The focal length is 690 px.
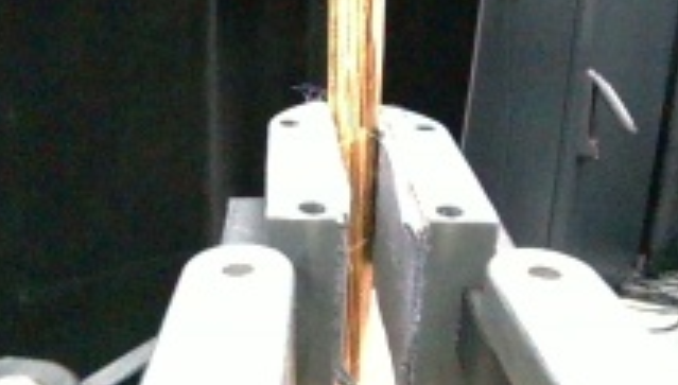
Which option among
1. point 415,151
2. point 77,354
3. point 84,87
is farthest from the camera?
point 77,354

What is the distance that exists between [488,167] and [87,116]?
0.900 metres

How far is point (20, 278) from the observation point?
1131 millimetres

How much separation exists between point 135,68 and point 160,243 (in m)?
0.355

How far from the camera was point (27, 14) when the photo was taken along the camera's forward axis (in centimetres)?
102.3

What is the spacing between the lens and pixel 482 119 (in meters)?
1.591

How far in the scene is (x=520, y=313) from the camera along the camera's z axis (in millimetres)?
71

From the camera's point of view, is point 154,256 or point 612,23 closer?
point 154,256

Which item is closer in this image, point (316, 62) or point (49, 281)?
point (49, 281)

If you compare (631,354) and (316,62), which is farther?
(316,62)

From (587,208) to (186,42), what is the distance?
980mm

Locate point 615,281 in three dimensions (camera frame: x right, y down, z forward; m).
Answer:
(0.750, 0.239, 1.955)

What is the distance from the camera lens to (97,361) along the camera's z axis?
1.307 meters

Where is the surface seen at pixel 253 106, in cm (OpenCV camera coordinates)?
(-18.4, -18.3, 144.6)

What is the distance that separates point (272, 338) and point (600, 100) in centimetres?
156.2

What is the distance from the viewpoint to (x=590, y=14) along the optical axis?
4.660ft

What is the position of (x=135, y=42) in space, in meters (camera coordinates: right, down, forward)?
(-0.363, -0.266, 1.192)

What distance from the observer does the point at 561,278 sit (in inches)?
3.03

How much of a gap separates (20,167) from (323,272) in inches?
44.21

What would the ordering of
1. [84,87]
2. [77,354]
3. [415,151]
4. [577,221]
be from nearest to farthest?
[415,151], [84,87], [77,354], [577,221]

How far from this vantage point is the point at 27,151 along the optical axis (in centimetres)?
108.4

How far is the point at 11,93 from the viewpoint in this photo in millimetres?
1039
